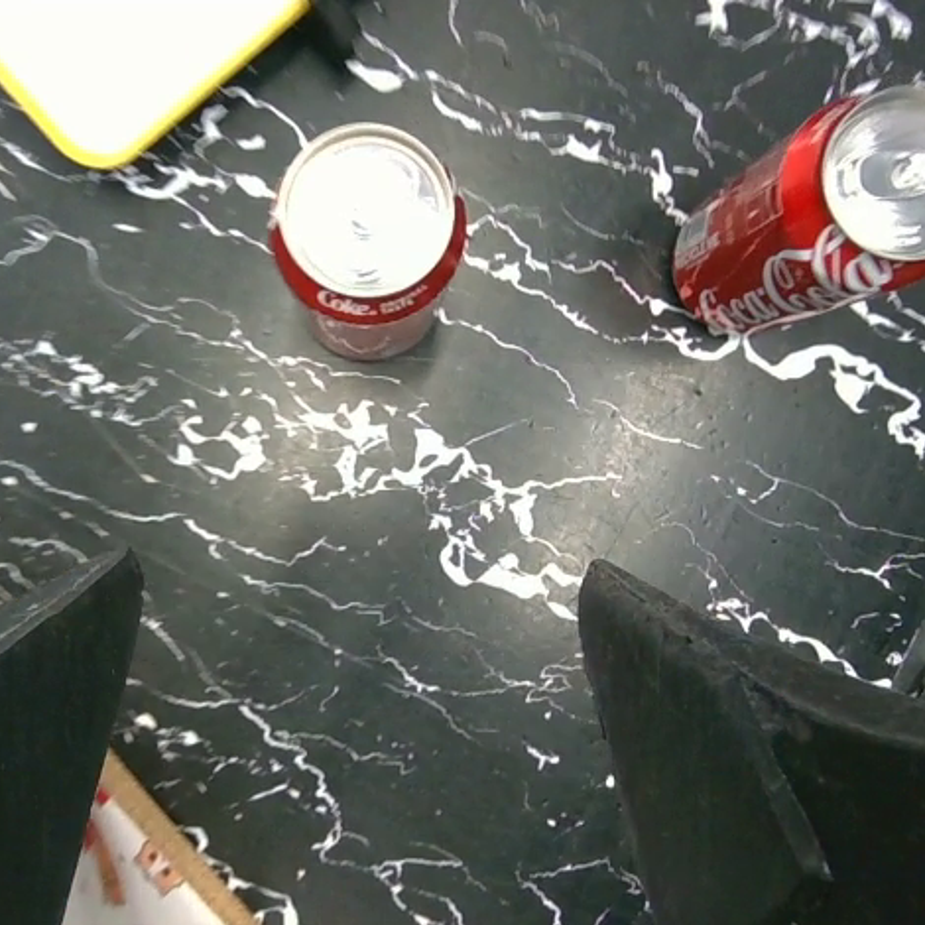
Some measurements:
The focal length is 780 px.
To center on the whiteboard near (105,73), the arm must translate left.
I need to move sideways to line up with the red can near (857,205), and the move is 155 mm right.
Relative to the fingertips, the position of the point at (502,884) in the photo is lower.
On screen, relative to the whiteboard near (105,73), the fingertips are lower.
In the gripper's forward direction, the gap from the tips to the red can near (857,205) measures 138 mm.
